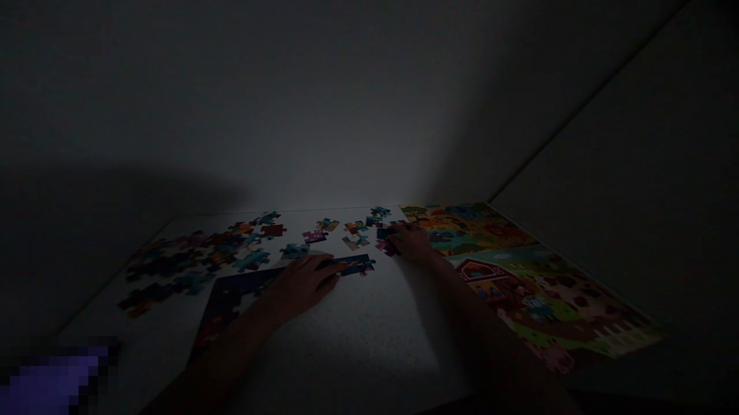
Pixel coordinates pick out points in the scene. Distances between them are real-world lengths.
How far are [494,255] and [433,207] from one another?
0.749 feet

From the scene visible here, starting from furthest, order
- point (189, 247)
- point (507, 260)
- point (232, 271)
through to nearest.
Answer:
1. point (507, 260)
2. point (189, 247)
3. point (232, 271)

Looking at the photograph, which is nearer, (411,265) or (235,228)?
(411,265)

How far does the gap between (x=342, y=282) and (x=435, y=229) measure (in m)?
0.290

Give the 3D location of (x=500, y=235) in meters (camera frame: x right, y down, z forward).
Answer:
(0.362, 0.098, 0.485)

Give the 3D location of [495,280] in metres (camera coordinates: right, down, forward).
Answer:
(0.257, 0.192, 0.358)

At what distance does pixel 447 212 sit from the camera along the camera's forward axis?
0.554 metres

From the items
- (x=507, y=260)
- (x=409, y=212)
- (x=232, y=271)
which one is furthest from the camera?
(x=409, y=212)

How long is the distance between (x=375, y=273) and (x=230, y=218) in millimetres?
395

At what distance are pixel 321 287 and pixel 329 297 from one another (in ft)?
0.093

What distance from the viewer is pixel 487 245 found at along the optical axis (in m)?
0.445

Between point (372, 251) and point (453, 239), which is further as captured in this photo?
point (453, 239)

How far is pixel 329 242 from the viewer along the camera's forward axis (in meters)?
0.404

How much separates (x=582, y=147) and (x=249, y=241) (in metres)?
1.210

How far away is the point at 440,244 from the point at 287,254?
34.2 cm

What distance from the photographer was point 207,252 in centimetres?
35.5

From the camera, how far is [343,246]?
396 mm

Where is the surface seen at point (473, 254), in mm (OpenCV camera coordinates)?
(247, 142, 412)

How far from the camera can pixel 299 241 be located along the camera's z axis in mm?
398

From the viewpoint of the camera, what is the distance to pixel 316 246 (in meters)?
0.392

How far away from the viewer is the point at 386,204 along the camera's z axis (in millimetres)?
544

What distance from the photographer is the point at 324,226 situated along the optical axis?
0.445 meters

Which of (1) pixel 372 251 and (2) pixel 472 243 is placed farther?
(2) pixel 472 243
